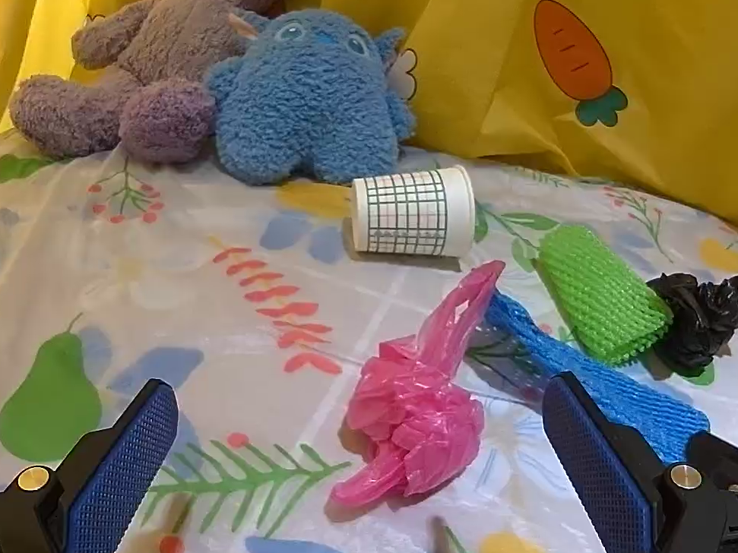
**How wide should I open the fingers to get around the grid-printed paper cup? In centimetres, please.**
It measures about 5.6 cm.

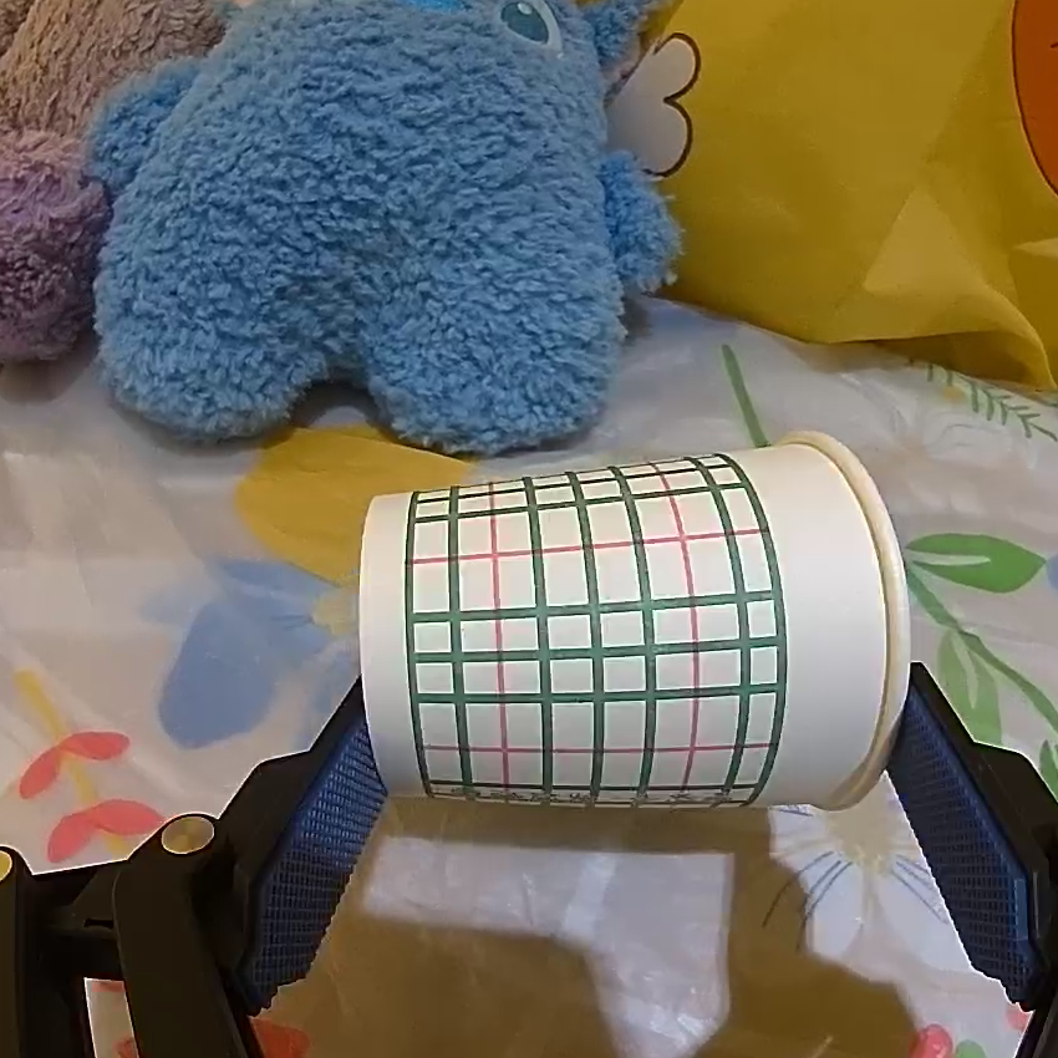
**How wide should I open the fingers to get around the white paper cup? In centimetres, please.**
It measures about 5.2 cm.

